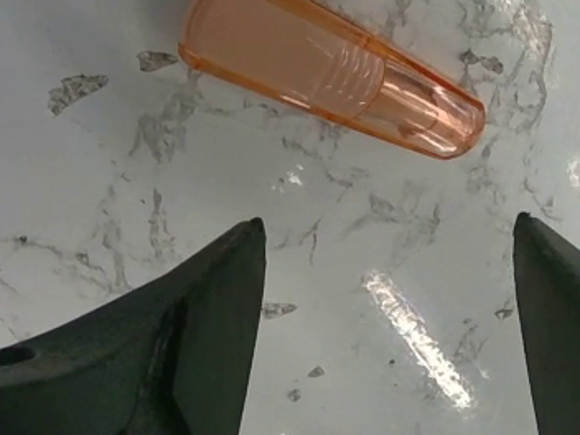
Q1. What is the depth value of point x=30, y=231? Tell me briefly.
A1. The camera is separated from point x=30, y=231 by 188 millimetres.

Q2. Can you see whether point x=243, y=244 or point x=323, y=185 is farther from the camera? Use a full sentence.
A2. Of point x=243, y=244 and point x=323, y=185, the one with the larger depth is point x=323, y=185.

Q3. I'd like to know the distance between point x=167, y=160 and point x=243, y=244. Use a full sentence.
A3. The actual distance between point x=167, y=160 and point x=243, y=244 is close to 59 millimetres.

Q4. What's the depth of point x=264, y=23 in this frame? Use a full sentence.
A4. Seen from the camera, point x=264, y=23 lies at a depth of 147 millimetres.

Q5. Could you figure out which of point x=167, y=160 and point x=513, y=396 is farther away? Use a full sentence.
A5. Between point x=167, y=160 and point x=513, y=396, the greater distance from the camera belongs to point x=513, y=396.

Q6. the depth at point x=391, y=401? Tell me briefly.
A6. The picture puts point x=391, y=401 at a depth of 248 millimetres.

